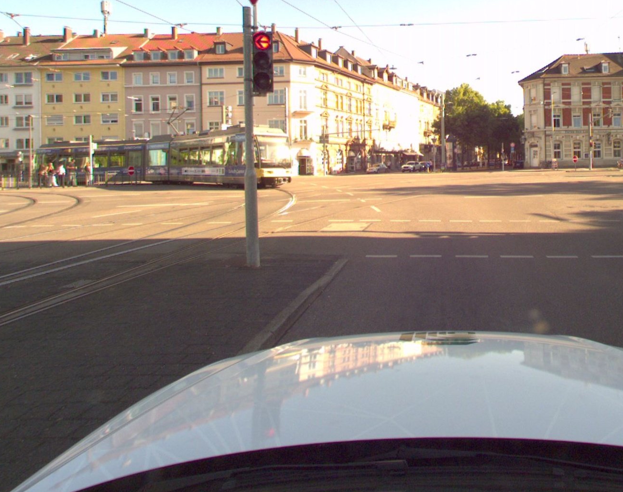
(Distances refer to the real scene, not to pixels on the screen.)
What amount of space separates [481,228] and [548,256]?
2.48 meters

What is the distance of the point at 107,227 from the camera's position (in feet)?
40.2

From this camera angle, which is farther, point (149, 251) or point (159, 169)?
point (159, 169)

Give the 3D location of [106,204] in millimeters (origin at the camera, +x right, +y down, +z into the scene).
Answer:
(-7151, -1681, 19435)

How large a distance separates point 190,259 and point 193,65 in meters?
59.3

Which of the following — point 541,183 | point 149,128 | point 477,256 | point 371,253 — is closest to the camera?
point 477,256

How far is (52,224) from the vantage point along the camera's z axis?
43.9ft

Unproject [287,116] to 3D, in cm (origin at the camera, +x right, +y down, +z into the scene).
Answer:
(-281, -1564, 5812)

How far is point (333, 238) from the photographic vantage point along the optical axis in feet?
28.3

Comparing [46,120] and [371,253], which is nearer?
[371,253]

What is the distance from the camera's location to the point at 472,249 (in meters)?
7.29

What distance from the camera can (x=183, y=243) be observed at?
360 inches

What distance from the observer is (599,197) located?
1389 cm

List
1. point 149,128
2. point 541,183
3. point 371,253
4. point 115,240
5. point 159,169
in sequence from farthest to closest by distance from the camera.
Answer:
point 149,128
point 159,169
point 541,183
point 115,240
point 371,253

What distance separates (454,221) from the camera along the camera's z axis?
10.2 m

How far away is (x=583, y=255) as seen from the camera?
21.0ft

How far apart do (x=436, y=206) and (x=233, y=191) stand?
43.6 ft

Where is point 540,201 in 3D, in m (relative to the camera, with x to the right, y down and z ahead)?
(7.25, -1.26, 13.66)

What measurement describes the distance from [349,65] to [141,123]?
29441 mm

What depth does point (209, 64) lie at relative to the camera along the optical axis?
6026 cm

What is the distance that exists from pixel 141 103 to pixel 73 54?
10.8 m

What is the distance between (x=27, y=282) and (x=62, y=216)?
360 inches
